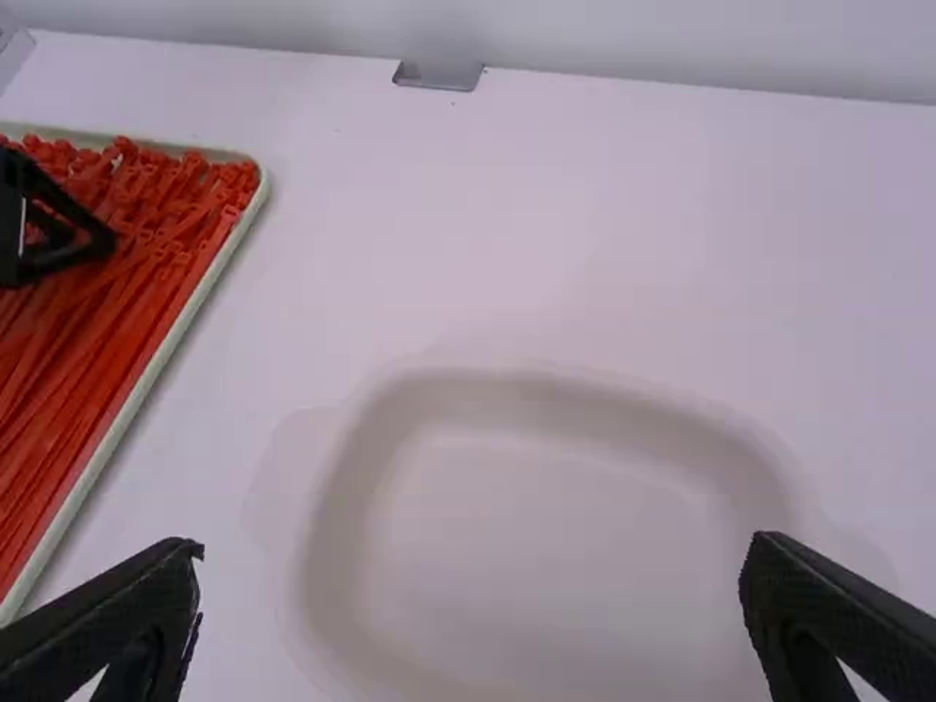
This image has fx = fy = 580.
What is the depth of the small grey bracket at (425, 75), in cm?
44.4
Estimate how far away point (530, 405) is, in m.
0.26
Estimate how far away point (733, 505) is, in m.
0.24
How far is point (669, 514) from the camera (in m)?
0.25
